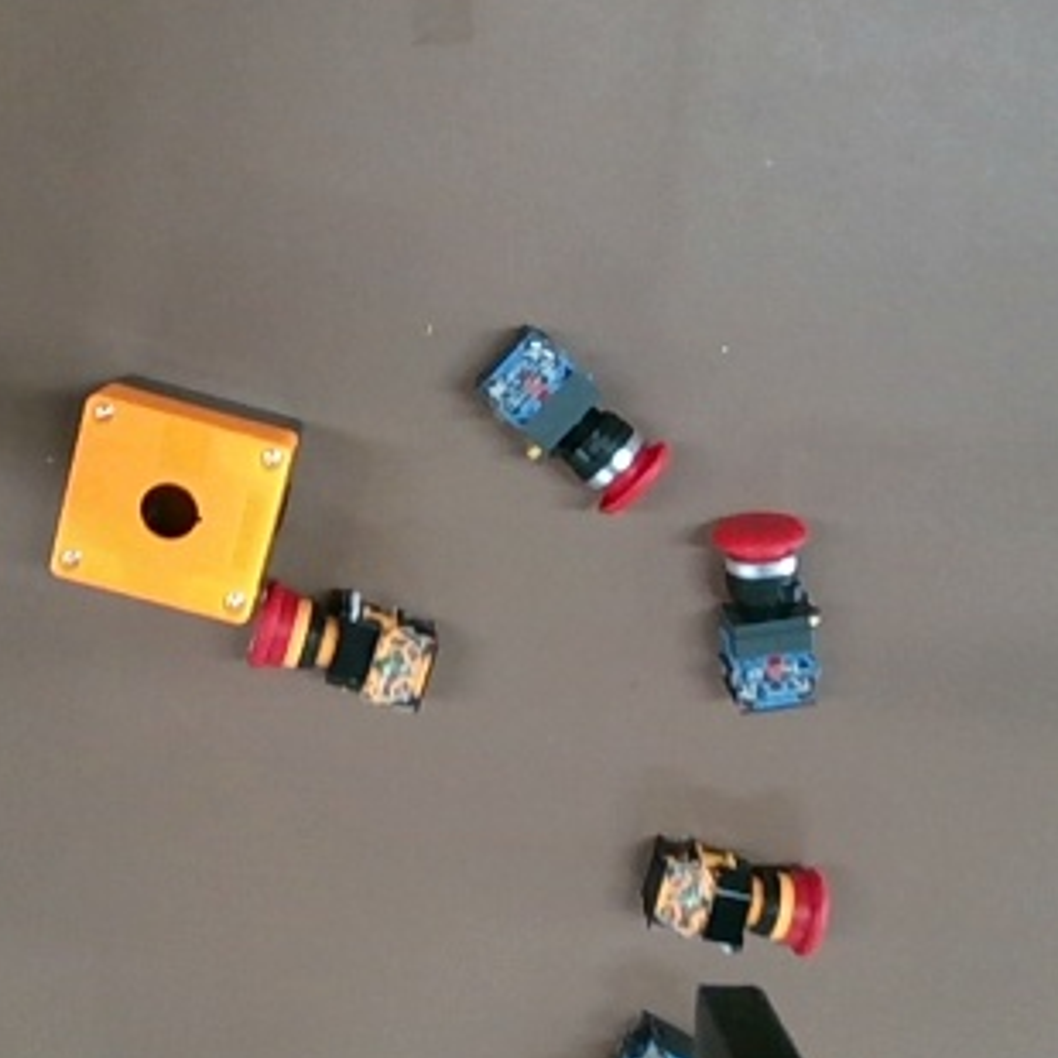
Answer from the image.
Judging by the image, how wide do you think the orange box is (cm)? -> 7.9
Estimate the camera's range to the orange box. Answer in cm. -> 49.4
